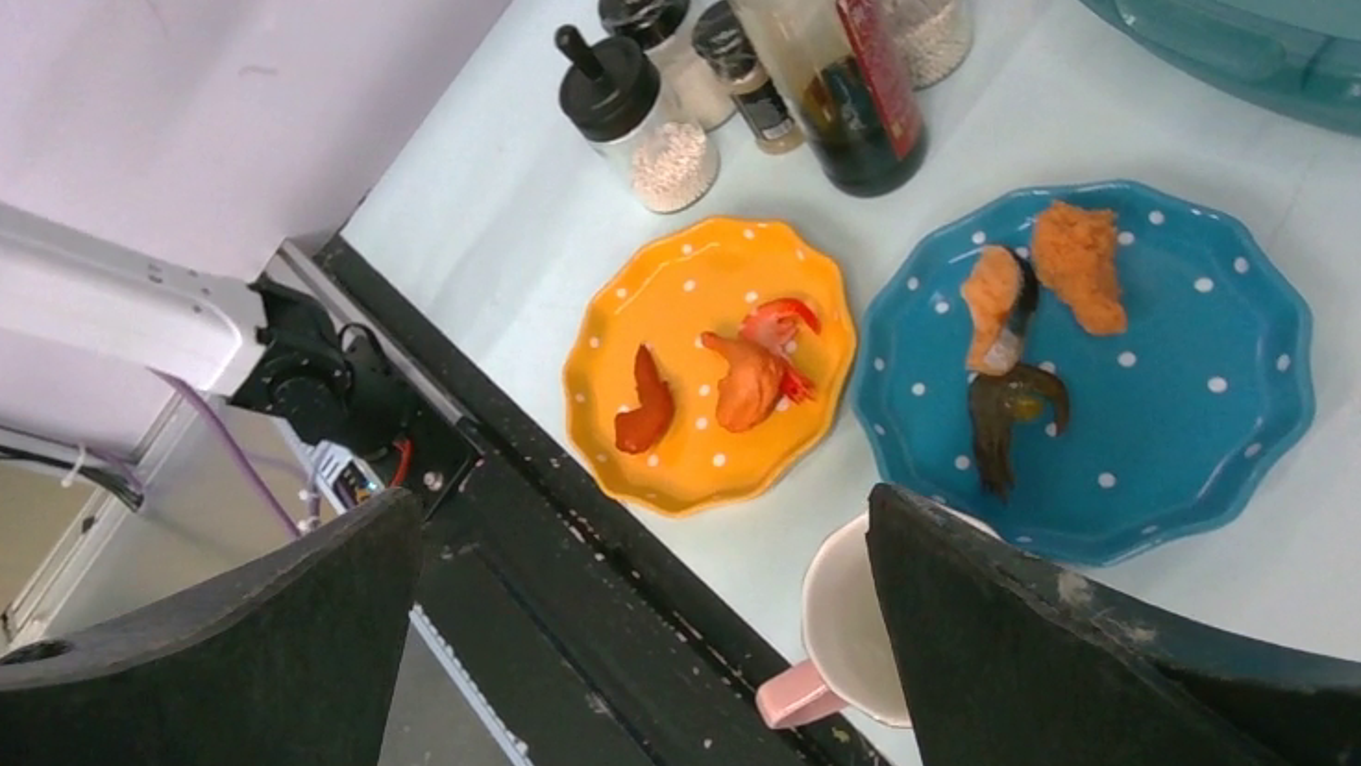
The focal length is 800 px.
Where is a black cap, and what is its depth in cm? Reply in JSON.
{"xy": [609, 87], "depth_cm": 48.5}
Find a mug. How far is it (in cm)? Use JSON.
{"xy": [849, 676], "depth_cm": 30.5}
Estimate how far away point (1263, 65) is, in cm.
33.0
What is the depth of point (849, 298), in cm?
47.5
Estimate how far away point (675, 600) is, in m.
0.486
